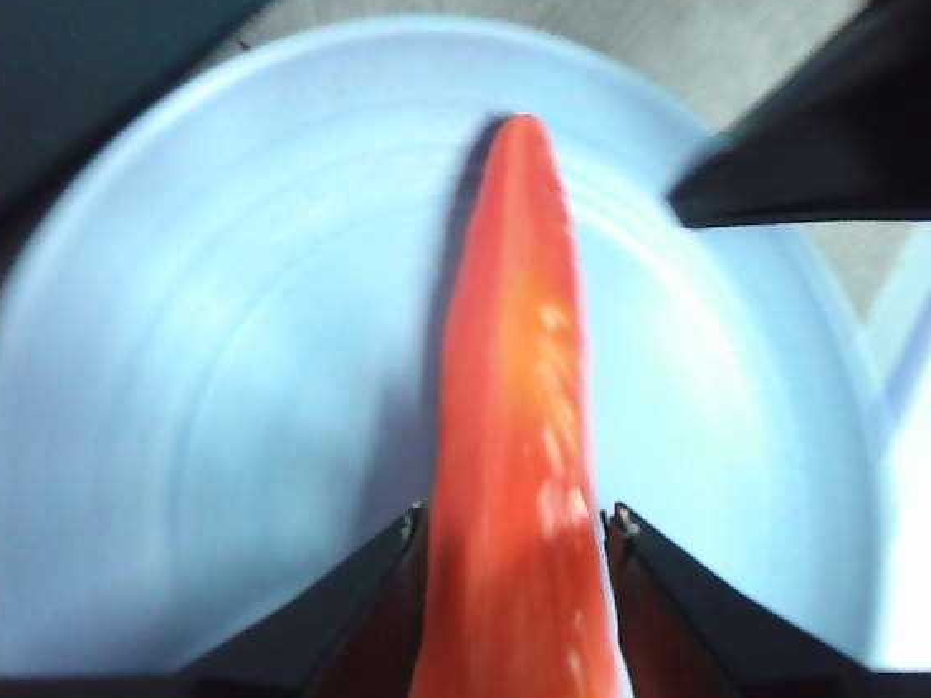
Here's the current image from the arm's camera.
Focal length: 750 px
Q: how far is the carrot located at column 510, row 526 in front of gripper along the direction its pointing
A: About 2.4 centimeters, forward only.
Q: how far left-right is the carrot located at column 510, row 526 relative to the hand
A: Just about 0.3 centimeters to the left.
